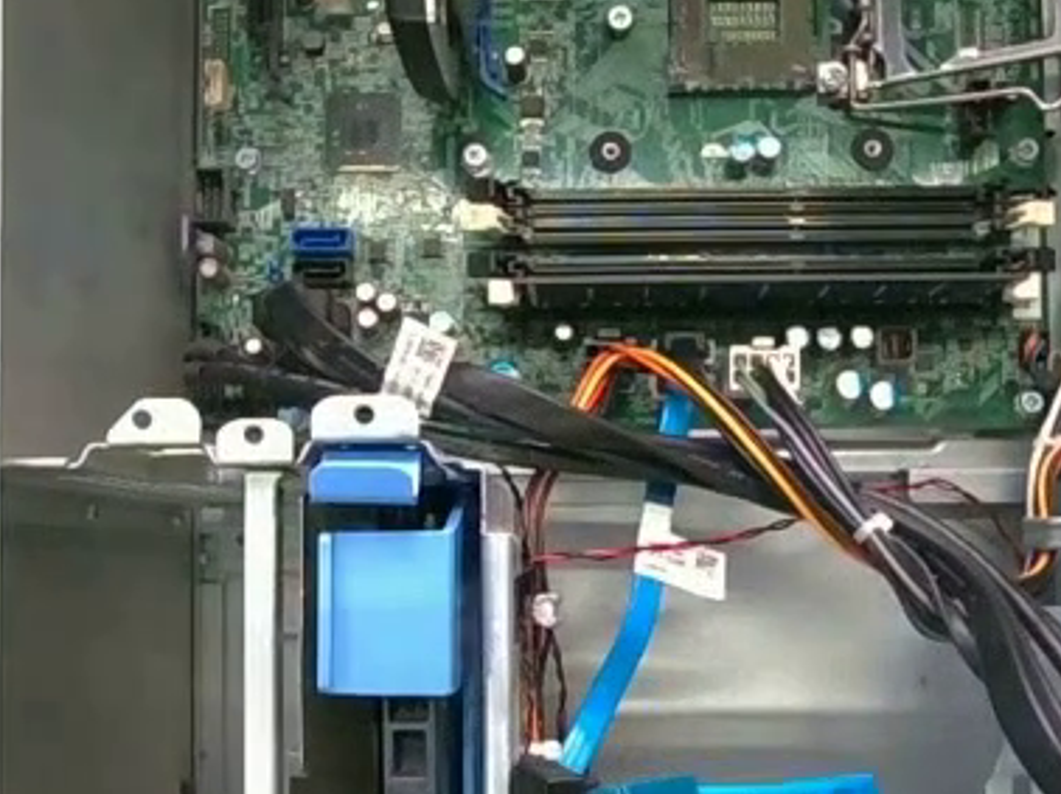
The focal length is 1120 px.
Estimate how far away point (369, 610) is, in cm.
17.8
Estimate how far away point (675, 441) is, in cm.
26.9
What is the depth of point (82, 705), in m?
0.25
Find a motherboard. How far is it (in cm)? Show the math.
Pixel: (531, 91)
Opposite edges: (200, 138), (1048, 138)
Size in pixels = 1048 - 200 = 848 px
Real size ≈ 24.4 cm
Depth = focal length · real size / size in pixels = 1120 · 24.4 / 848 = 32.2 cm
